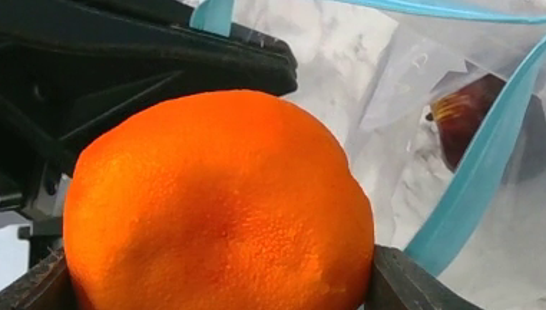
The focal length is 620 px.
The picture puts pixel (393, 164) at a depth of 0.420 meters.
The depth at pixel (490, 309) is 0.356 meters.
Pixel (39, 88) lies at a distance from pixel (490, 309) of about 0.280 meters.
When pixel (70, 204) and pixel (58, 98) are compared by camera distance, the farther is pixel (58, 98).
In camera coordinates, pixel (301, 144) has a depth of 0.127 meters.
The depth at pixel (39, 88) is 0.189 meters.
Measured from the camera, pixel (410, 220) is 0.408 meters away.
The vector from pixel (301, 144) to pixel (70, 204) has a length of 0.048 meters.
